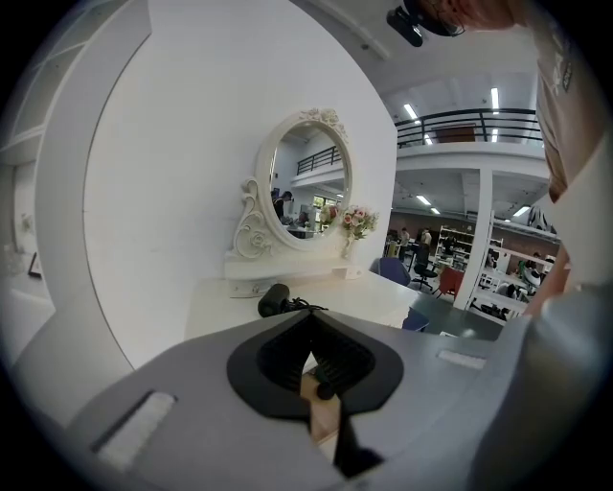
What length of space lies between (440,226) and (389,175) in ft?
22.520

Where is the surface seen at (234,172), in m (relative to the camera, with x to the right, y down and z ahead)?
(-0.284, -0.267, 0.481)

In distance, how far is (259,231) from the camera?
556 mm

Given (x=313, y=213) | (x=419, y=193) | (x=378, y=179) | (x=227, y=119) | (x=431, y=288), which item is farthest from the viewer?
(x=419, y=193)

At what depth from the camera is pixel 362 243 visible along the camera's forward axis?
1.043m

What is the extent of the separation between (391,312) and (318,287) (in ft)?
1.060

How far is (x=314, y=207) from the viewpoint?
738 millimetres

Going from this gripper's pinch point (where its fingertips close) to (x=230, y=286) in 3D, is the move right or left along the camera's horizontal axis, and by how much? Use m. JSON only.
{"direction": "left", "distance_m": 0.270}

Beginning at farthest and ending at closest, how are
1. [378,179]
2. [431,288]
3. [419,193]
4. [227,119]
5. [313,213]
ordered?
[419,193], [431,288], [378,179], [313,213], [227,119]

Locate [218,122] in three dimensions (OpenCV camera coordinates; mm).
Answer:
(-337, -450, 394)

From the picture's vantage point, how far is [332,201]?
799mm

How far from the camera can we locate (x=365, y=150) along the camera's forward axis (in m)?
0.845

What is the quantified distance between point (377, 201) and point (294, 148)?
2.551 ft

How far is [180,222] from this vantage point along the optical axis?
0.419m

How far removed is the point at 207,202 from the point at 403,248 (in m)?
6.637

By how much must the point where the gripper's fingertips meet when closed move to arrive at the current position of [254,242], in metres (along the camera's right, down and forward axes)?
(-0.224, -0.055, 0.439)

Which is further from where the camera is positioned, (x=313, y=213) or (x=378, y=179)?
(x=378, y=179)

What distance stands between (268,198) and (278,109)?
40.8 centimetres

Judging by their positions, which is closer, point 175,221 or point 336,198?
point 175,221

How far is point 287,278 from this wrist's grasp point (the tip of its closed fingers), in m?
0.582

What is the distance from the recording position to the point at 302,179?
65.0 cm

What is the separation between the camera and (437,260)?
4841 millimetres

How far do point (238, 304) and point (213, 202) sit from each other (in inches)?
14.71

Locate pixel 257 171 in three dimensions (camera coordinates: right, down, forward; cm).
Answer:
(-19.9, -27.4, 50.5)

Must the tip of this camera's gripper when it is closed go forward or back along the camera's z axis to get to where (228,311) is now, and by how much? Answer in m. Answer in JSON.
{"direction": "forward", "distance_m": 0.272}

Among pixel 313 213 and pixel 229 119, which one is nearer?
pixel 229 119

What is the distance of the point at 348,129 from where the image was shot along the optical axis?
71.8 cm
